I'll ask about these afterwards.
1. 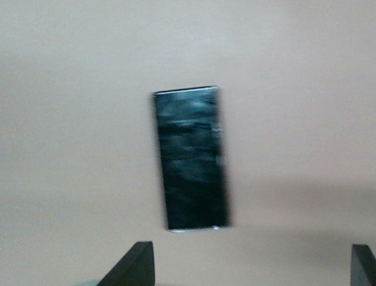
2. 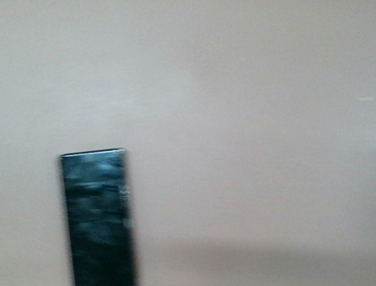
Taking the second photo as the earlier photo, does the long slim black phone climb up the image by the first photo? Yes
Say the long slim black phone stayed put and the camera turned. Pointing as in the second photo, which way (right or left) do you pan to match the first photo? Left
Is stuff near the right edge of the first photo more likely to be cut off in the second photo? No
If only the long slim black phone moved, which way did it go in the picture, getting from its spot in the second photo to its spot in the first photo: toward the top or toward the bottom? Toward the top
